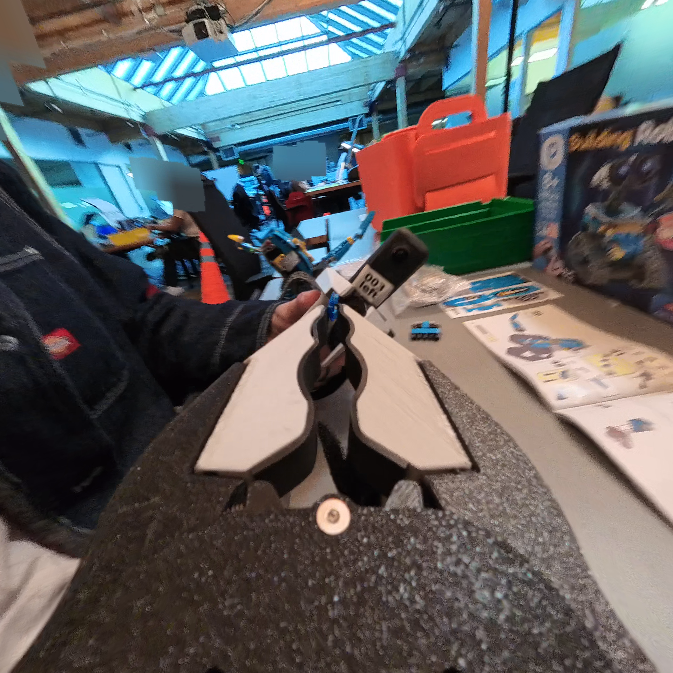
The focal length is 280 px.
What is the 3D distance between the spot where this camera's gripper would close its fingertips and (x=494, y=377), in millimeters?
244

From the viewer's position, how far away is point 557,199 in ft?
1.44

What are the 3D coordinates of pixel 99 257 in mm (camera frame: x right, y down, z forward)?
(-290, -97, 345)

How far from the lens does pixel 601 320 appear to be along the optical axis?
361mm

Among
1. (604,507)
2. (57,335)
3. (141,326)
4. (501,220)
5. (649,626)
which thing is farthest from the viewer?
(501,220)

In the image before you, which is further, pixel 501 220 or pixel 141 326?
pixel 501 220

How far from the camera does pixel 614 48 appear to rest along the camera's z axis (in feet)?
2.71

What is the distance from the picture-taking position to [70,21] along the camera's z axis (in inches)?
137.75

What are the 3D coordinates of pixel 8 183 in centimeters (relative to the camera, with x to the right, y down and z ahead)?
(-31.5, -14.7, 27.1)

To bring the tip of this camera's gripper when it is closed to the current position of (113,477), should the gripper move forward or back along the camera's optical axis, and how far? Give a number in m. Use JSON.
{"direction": "forward", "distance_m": 0.122}

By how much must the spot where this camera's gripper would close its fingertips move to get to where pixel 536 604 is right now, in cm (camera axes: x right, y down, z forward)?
(3.0, 5.4, -11.1)

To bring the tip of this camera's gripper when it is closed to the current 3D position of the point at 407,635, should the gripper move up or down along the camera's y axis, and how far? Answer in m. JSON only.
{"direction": "down", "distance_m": 0.056}

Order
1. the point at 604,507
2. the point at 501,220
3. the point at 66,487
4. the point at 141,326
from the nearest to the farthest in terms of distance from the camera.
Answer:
the point at 604,507 → the point at 66,487 → the point at 141,326 → the point at 501,220

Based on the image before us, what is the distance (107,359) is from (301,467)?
12.87 inches

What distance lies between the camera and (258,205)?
4.92 m

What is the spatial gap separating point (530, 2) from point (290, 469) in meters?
7.52

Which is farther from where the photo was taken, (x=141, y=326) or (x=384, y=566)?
(x=141, y=326)

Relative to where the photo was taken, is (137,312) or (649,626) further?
(137,312)

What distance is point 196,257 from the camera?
132.26 inches

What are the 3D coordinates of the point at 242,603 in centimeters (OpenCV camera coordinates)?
(-1.4, 3.9, 4.2)

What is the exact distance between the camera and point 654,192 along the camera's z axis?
0.31 metres

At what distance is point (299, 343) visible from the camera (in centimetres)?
10.4

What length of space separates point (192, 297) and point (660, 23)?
598.9cm

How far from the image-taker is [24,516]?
0.697 feet

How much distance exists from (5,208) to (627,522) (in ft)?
1.80

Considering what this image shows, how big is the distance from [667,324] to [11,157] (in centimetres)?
709.3

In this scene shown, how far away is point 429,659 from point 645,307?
49.5 cm
